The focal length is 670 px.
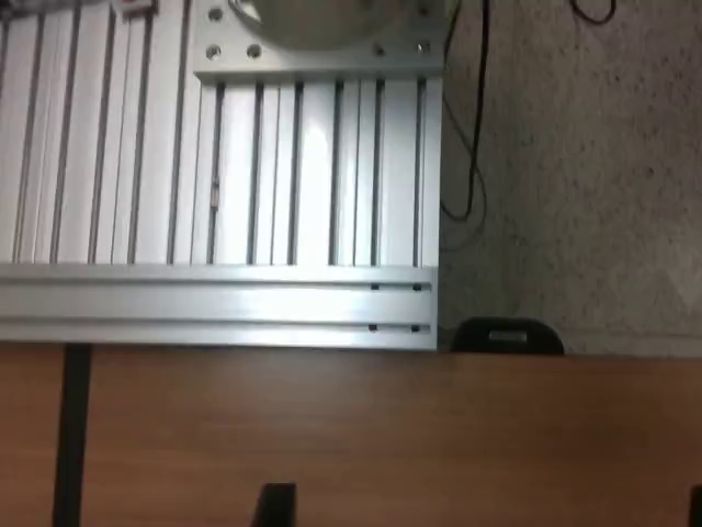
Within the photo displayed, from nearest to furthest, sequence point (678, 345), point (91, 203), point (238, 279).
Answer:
point (238, 279) → point (91, 203) → point (678, 345)

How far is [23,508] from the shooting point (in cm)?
54.2

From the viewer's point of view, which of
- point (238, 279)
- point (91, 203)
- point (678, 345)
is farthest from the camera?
point (678, 345)

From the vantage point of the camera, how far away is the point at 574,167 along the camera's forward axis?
1.305 m

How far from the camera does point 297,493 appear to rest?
51.7 cm

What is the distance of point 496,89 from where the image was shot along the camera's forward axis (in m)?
1.353

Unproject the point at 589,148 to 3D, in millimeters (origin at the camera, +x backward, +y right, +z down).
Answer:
(-1308, 464, -226)

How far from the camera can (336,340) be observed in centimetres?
47.3

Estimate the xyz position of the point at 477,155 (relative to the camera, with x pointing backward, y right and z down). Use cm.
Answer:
(-133.2, 25.3, -21.9)

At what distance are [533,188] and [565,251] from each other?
0.138m

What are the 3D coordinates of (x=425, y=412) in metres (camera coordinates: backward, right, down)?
(-0.513, 0.057, 0.112)

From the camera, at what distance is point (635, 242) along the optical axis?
126.9cm

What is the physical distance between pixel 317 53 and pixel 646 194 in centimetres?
98.2

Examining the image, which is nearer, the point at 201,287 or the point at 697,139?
the point at 201,287

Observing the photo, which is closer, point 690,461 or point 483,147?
point 690,461

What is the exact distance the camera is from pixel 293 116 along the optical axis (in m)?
0.508

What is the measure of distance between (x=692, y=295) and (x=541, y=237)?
287 millimetres

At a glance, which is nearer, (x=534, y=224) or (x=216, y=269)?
(x=216, y=269)

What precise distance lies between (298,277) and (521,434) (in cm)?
20.4

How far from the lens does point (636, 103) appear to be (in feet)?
4.317

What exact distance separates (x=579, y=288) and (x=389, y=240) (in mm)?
884

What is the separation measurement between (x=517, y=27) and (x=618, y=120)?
10.86 inches

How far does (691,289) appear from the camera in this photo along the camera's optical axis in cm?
124.6
